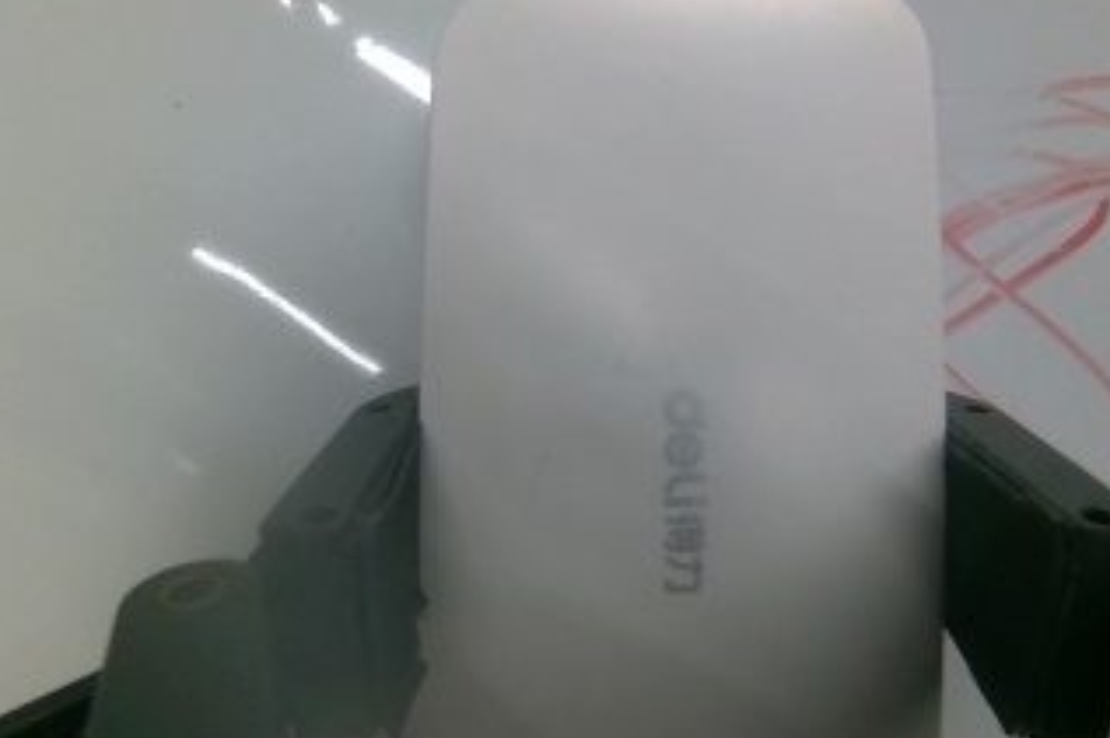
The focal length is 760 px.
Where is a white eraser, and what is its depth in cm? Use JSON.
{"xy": [684, 362], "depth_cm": 8.2}
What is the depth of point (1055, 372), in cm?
12.1
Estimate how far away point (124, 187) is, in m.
0.13
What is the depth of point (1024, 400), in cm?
12.0
